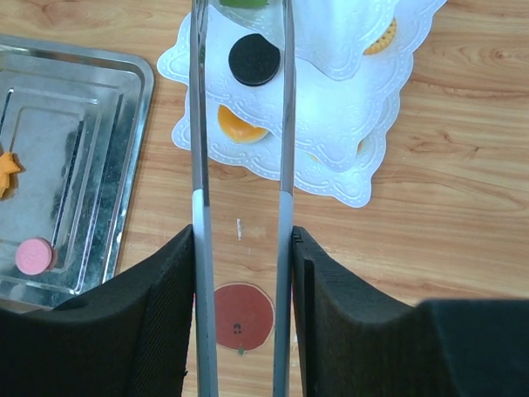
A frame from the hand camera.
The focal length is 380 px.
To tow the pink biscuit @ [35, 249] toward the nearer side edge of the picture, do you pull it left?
yes
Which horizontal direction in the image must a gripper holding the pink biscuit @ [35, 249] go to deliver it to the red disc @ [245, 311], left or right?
right
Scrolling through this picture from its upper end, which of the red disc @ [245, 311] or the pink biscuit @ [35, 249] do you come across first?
the pink biscuit
